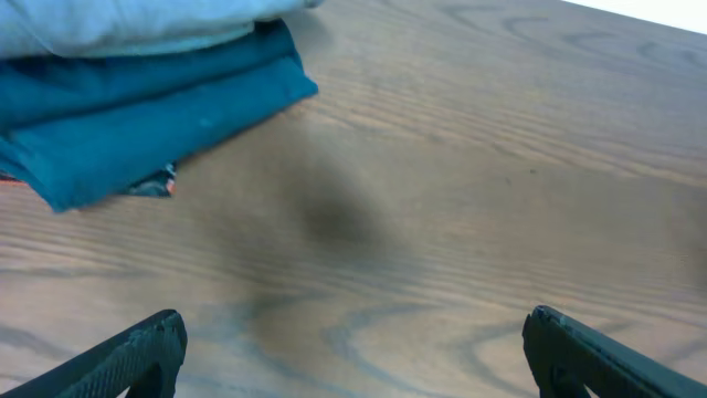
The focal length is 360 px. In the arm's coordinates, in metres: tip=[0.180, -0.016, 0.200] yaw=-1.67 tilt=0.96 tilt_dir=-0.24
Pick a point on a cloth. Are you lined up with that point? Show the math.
Cloth: pixel (104, 117)
Spot straight below the gripper: (298, 367)
Error right in the picture ≈ -0.160 m
Error up in the picture ≈ 0.157 m
Picture right, in the arm's axes = (cos(yaw), sin(yaw)) = (cos(-1.67), sin(-1.67)) = (-0.099, -0.995)
Picture up, in the arm's axes = (-sin(yaw), cos(yaw)) = (0.995, -0.099)
Move = error right * picture right + error up * picture up = -0.160 * (-0.099, -0.995) + 0.157 * (0.995, -0.099) = (0.172, 0.144) m
Target = tip + move = (0.180, -0.016) + (0.172, 0.144) = (0.352, 0.128) m
Distance to move = sqrt(0.172^2 + 0.144^2) = 0.224 m
Lined up (within 0.02 m)? 0.224 >= 0.02, so no
